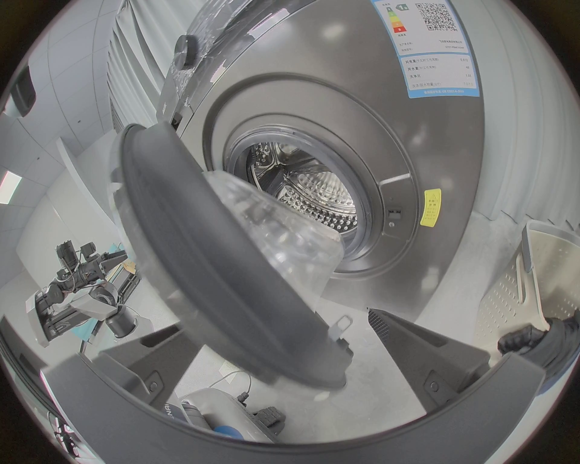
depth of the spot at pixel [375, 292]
Depth: 34.9 cm.
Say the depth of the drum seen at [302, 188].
Somewhere near 60.7 cm.
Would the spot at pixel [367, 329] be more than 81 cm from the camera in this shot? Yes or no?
no
